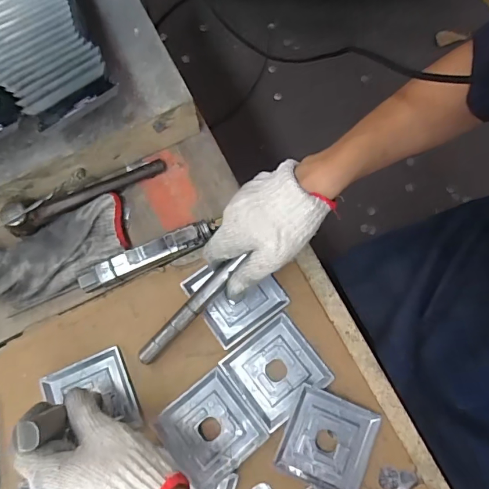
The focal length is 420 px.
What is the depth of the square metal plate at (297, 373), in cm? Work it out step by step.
Edges: (231, 351), (286, 421)
Physical span ≈ 9.7 cm
Span in the image = √((286 − 231)² + (421 − 351)²) = 89 px
Depth = focal length × physical span / span in the image = 420 × 9.7 / 89 = 45.8 cm
